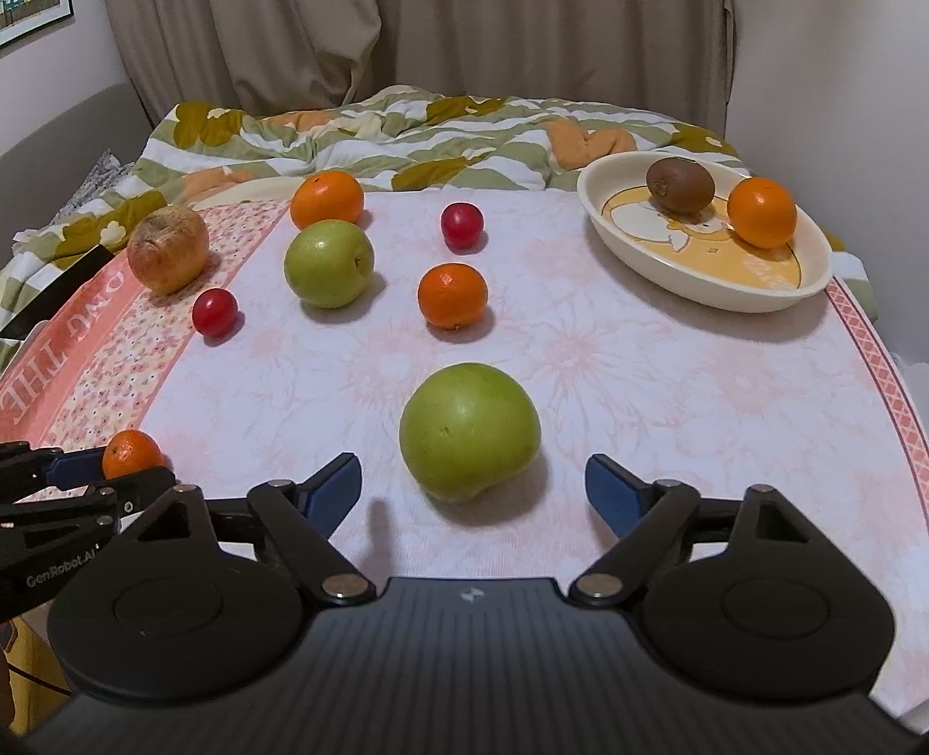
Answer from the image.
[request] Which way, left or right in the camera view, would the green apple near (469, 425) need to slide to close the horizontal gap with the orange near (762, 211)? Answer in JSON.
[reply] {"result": "right"}
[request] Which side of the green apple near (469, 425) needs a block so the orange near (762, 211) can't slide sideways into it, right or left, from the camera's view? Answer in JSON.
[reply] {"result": "right"}
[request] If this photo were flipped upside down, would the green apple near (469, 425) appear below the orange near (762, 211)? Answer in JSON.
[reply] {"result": "no"}
